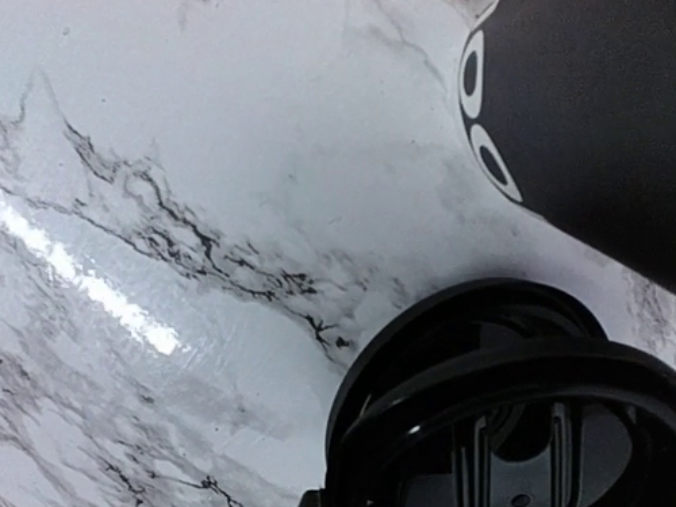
Looking through the camera, the spot at 123,99 is about 110 mm away.
Between the round black lid @ 523,453 and the spot at 437,84, the one that comes first in depth is the round black lid @ 523,453.
The camera's distance to the spot at 546,139 comes out to 67 mm.
distance from the spot at 546,139 to the round black lid @ 523,453 is roughly 64 mm
Of the spot at 57,76 and the spot at 633,491, the camera is closer to the spot at 633,491.
The depth of the spot at 121,345 is 124 mm.
The distance from the camera to the spot at 3,160 is 109 mm.
